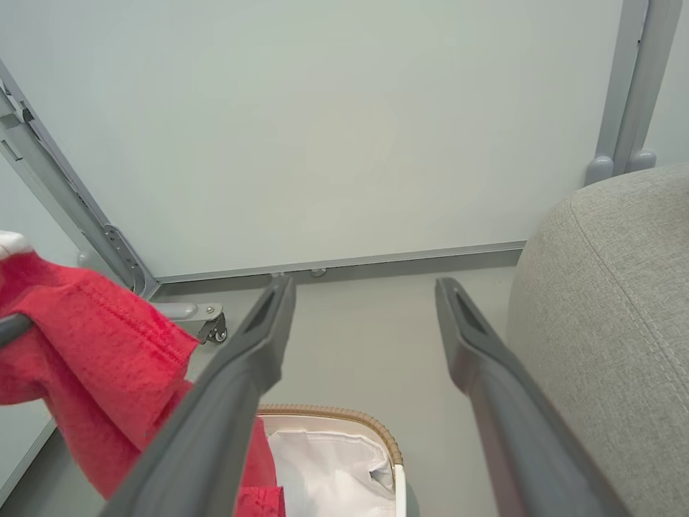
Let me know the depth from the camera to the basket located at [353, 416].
39.6 cm

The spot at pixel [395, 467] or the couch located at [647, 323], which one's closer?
the couch located at [647, 323]

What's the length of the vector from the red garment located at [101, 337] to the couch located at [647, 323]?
33.1 cm

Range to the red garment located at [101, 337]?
19.9 cm

